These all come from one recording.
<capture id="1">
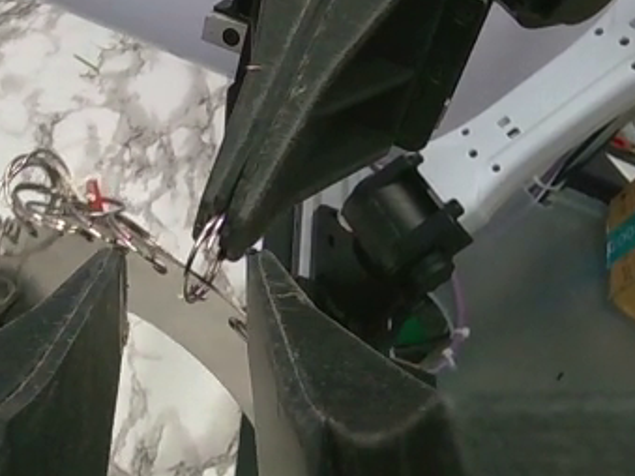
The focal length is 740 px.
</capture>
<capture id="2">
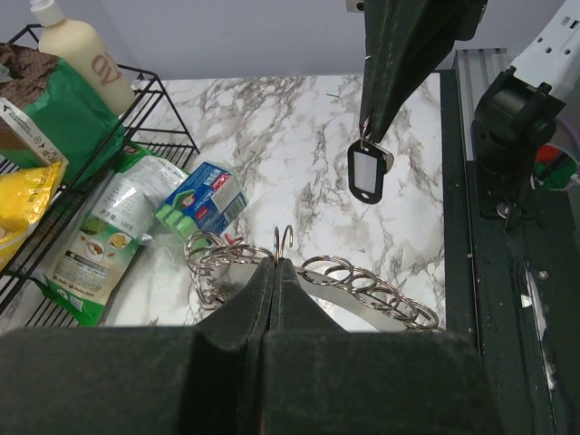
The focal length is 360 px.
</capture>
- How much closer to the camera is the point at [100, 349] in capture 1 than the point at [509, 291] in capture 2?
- 320 mm
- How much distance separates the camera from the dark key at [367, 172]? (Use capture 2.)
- 204 mm
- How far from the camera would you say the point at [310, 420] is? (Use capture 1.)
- 67 mm
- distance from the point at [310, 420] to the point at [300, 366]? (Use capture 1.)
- 20 mm
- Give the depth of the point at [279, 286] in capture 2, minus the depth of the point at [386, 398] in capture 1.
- 30 mm
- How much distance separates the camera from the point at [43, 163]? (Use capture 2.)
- 419 mm
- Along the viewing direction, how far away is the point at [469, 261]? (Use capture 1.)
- 758 mm
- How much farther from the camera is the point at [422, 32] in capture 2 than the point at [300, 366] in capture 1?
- 83 mm
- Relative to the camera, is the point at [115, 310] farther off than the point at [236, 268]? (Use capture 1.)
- no
